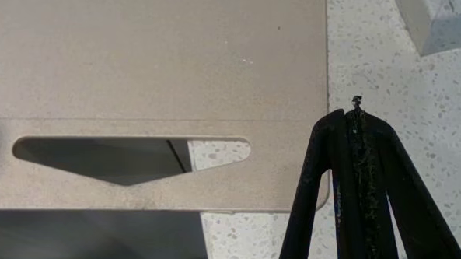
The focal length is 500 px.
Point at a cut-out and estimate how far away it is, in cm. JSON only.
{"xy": [127, 161], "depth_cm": 32.3}
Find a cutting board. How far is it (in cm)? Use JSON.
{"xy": [151, 31], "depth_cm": 34.8}
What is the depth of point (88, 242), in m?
0.663
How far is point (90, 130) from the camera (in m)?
0.319
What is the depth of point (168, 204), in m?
0.298
